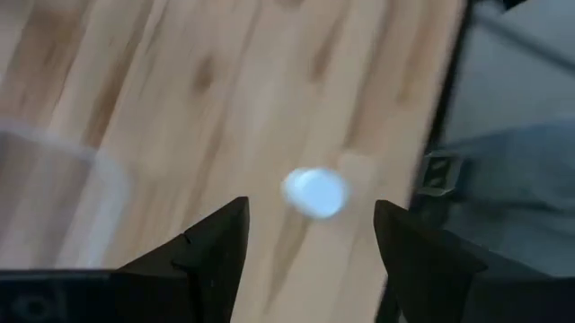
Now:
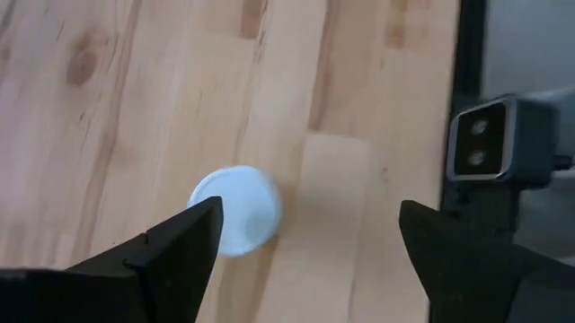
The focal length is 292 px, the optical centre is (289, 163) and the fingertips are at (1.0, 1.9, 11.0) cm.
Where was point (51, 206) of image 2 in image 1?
[177, 171]
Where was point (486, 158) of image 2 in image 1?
[439, 182]
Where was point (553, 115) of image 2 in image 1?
[472, 165]
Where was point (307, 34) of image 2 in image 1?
[351, 86]
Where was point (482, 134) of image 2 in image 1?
[438, 169]
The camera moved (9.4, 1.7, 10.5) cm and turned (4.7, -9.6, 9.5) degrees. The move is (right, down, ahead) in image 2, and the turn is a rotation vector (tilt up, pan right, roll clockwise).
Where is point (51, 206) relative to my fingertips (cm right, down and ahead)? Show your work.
In image 1: (177, 171)
Lens distortion: small
Corrected for the turn = (177, 171) rotated by (-4.7, 9.6, -9.5) degrees = (234, 208)
Shift in x = 234 - 51 = 183 px
Pixels from centre = 234 - 289 = -55 px
Depth = (focal length * move right - pixels from centre * move ahead) / shift = (292 * 9.4 - (-55) * 10.5) / 183 = (2744.8 - (-577.5)) / 183 = 3322.3 / 183 = 18.2 cm
Right of the camera ≈ -15.0 cm
Down from the camera ≈ 2.7 cm
Offset = (right, down, depth) - fingertips = (-15.0, 2.7, 18.2) - (1.0, 1.9, 11.0) = (-16.0, 0.8, 7.2) cm
Between the fingers? no
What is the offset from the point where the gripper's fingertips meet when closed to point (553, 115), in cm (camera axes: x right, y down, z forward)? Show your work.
In image 1: (472, 165)
Lens distortion: small
Corrected for the turn = (472, 165) rotated by (-4.7, 9.6, -9.5) degrees = (548, 152)
Shift in y = 152 - 115 = 37 px
Pixels from centre = 152 - 163 = -11 px
Depth = (focal length * move down - pixels from centre * move ahead) / shift = (292 * 1.7 - (-11) * 10.5) / 37 = (496.4 - (-115.5)) / 37 = 611.9 / 37 = 16.5 cm
Right of the camera ≈ 15.2 cm
Down from the camera ≈ -2.8 cm
Offset = (right, down, depth) - fingertips = (15.2, -2.8, 16.5) - (1.0, 1.9, 11.0) = (14.2, -4.7, 5.5) cm
Between the fingers? no
